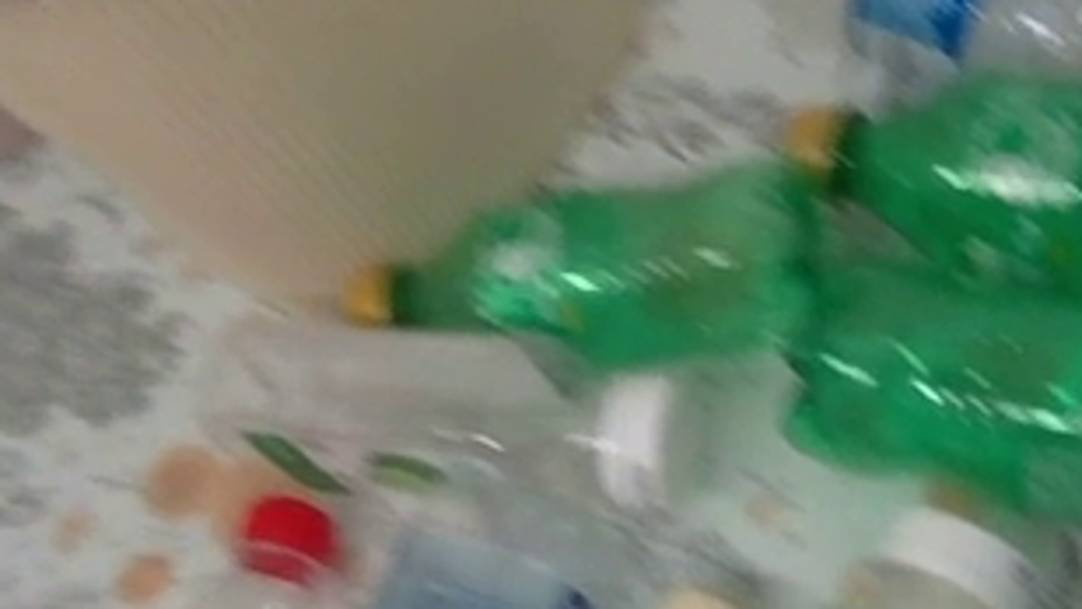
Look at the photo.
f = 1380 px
Q: If the gripper drifted off the white cap at <936, 544> and ended up over the lime-labelled bottle at <649, 274>, which way did it drift, right or left?
A: Left.
Q: Scanning the photo from right to left, which object comes up first: the white cap at <936, 544> or the lime-labelled bottle at <649, 274>?
A: The white cap.
